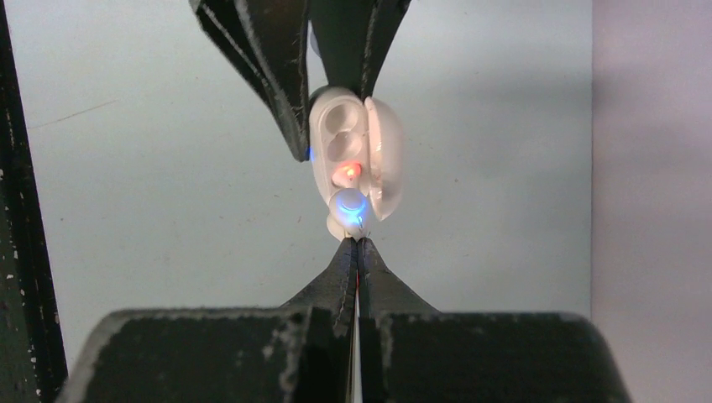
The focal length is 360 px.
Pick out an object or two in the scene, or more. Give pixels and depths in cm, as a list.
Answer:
- white earbud [348,210]: 13.9 cm

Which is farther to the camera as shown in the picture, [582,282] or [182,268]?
[582,282]

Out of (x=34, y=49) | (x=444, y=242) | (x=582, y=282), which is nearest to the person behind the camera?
(x=34, y=49)

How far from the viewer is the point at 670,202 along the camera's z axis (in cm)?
47.2

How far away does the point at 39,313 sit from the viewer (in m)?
0.344

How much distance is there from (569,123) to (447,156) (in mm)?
217

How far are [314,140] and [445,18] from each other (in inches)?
15.03

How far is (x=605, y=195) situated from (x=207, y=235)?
0.569m

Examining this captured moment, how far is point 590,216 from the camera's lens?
0.568m

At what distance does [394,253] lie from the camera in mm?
460

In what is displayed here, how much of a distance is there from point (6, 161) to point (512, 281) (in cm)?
60.1

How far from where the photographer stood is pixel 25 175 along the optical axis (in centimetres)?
33.0

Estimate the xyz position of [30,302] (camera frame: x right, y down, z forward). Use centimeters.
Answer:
(-31.2, 9.4, 34.0)

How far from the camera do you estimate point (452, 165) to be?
47.7 centimetres

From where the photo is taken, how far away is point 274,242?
0.410 m

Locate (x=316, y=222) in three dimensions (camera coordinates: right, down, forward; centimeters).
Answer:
(-4.9, 2.3, 42.3)

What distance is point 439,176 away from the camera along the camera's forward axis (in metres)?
0.472

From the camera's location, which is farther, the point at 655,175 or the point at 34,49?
the point at 655,175
